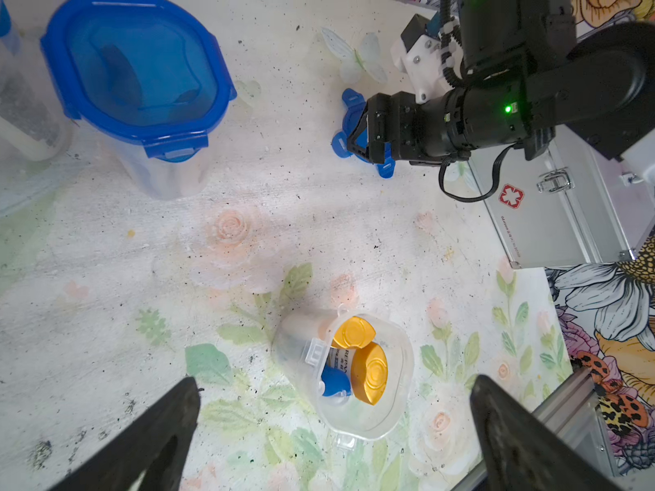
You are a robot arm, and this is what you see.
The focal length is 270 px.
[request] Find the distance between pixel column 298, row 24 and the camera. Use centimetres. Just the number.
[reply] 37.8
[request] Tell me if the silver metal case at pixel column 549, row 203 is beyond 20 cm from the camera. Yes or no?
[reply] Yes
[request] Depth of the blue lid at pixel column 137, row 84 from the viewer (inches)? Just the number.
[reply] 6.0
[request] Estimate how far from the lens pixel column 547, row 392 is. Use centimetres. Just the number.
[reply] 48.9
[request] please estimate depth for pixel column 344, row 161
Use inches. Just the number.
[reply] 14.8
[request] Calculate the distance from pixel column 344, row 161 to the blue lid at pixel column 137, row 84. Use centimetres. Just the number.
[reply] 25.9
